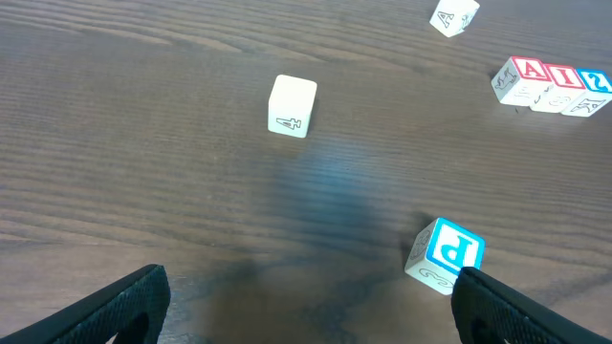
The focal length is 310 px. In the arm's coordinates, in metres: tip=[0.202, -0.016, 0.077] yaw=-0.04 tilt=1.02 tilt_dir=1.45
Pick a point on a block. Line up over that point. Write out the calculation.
Block: at (447, 249)
Going straight down, the gripper lands at: (284, 319)
Error right in the picture: about 0.087 m
Error up in the picture: about 0.033 m
Picture right, in the arm's axes = (cos(yaw), sin(yaw)) = (cos(-0.04), sin(-0.04)) = (0.999, -0.040)
Picture up, in the arm's axes = (-sin(yaw), cos(yaw)) = (0.040, 0.999)
Move = error right * picture right + error up * picture up = 0.087 * (0.999, -0.040) + 0.033 * (0.040, 0.999) = (0.088, 0.029) m
New position = tip + move = (0.202, -0.016) + (0.088, 0.029) = (0.290, 0.013) m
Distance to move = sqrt(0.088^2 + 0.029^2) = 0.093 m
Lined up before moving (within 0.02 m)? 0.093 >= 0.02, so no
